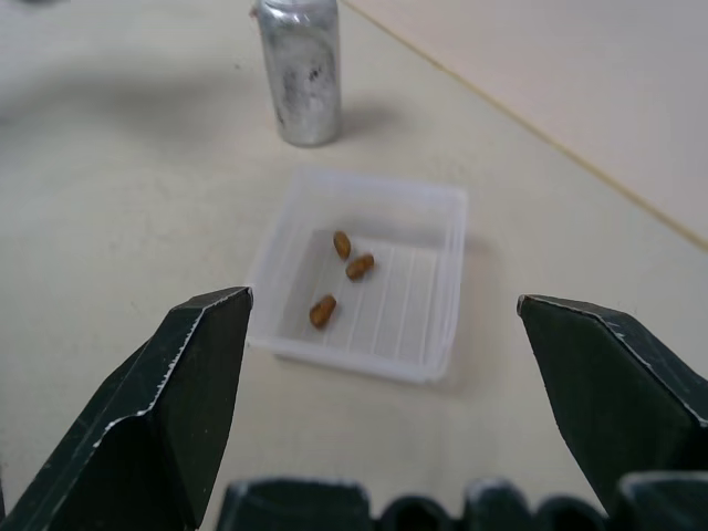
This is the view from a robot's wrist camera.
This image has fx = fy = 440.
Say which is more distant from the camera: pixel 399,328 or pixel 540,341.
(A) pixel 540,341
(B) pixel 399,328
(B) pixel 399,328
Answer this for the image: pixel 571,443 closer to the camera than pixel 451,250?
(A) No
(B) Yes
(B) Yes
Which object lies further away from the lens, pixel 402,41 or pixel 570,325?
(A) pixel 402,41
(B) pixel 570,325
(A) pixel 402,41
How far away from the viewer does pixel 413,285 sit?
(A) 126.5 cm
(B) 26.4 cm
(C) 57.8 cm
(B) 26.4 cm
